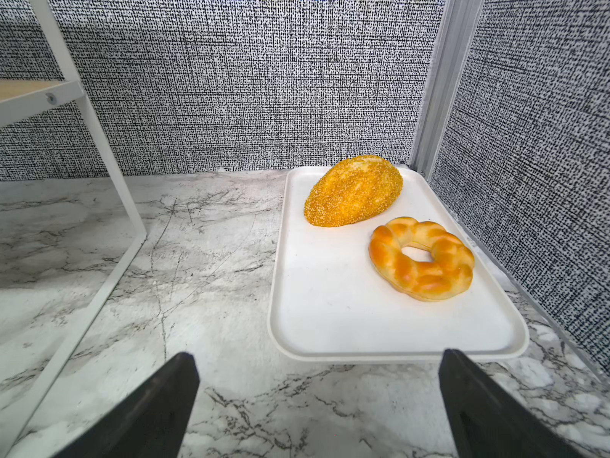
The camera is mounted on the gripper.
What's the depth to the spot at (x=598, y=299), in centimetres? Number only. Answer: 23.6
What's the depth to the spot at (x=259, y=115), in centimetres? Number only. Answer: 44.0
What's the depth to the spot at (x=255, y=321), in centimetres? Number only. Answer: 23.7
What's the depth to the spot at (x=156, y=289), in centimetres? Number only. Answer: 26.7
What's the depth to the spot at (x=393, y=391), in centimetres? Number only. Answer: 18.9
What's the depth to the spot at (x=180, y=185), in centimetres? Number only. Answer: 42.1
